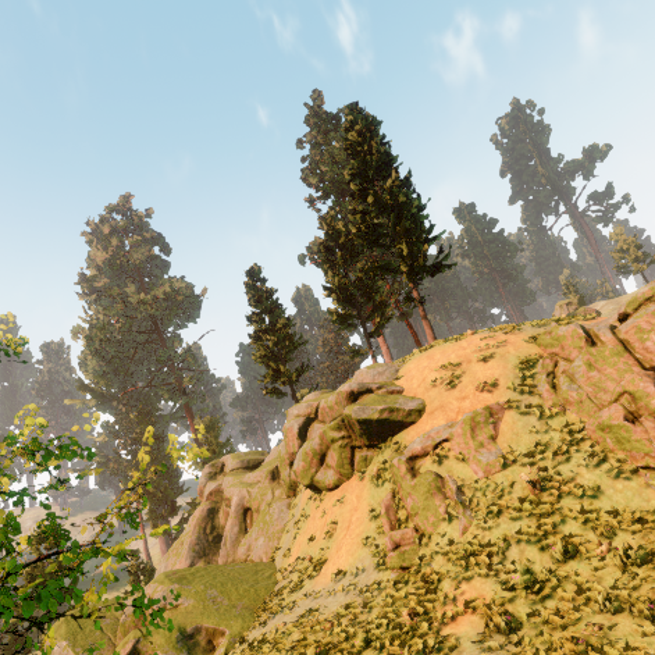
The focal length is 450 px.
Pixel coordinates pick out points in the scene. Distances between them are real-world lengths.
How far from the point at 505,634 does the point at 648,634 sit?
105 inches

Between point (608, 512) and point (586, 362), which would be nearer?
point (608, 512)

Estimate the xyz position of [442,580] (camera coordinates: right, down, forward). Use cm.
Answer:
(325, 715, 1201)

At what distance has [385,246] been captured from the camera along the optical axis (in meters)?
27.8

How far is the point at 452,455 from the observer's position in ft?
49.9

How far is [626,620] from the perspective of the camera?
336 inches

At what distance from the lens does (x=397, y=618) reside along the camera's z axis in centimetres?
1139

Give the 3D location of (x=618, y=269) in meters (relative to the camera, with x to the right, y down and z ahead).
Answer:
(45.70, -8.81, 73.63)

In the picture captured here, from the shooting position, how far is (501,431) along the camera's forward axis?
14931 mm

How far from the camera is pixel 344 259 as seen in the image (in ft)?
118

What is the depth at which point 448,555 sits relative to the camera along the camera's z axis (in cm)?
1243

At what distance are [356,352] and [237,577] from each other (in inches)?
780

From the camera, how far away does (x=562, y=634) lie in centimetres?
850

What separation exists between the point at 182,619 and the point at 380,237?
72.6ft

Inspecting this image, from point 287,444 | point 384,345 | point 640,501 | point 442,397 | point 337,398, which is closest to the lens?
point 640,501

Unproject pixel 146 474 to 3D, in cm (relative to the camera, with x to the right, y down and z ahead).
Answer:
(-2725, 2225, 6390)

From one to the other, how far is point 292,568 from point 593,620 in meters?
13.1

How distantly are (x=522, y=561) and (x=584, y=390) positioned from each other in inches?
240

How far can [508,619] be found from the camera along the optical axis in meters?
9.61

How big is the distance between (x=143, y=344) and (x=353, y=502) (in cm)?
6328

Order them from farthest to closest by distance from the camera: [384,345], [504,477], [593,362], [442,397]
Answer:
[384,345] > [442,397] > [593,362] > [504,477]

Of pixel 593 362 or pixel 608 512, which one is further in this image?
pixel 593 362

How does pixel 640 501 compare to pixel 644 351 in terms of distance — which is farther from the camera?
pixel 644 351
